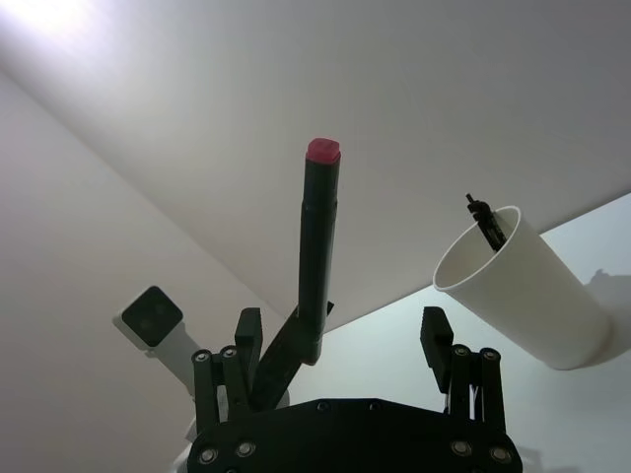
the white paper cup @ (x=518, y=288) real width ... 6.9 centimeters.
